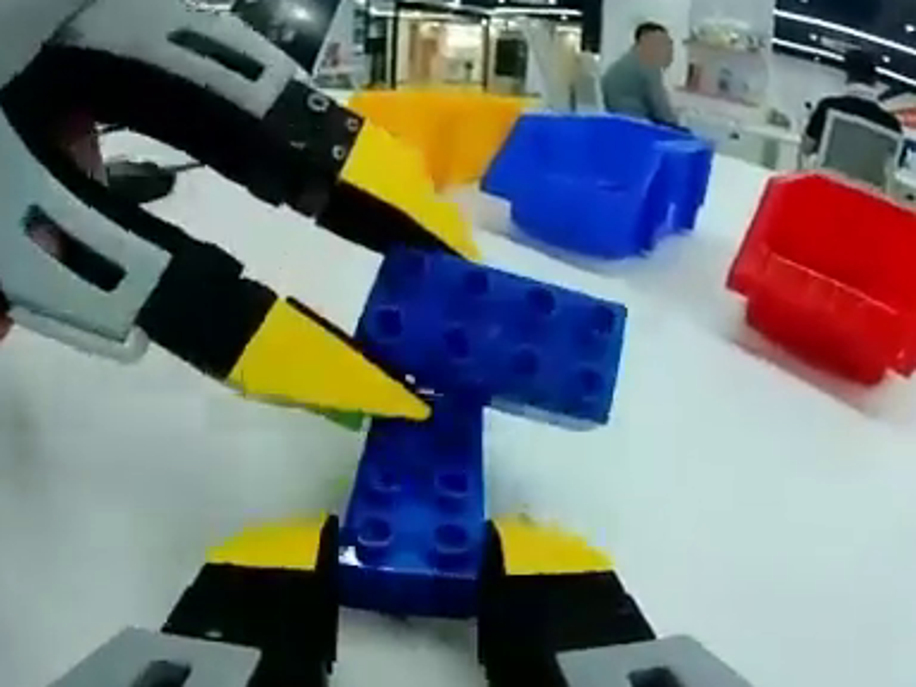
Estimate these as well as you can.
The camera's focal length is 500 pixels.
1. Before I go further, how long is the blue block seen at (494,337)?
A) 0.3in B) 1.2in C) 0.6in D) 2.4in
D
2. open gripper how much for the blue block seen at (494,337)?
A) 0.6in B) 1.2in
B
3. How far is the blue block seen at (494,337) from me, looking through this camera?
A) 4.5in B) 8.1in C) 14.8in
A
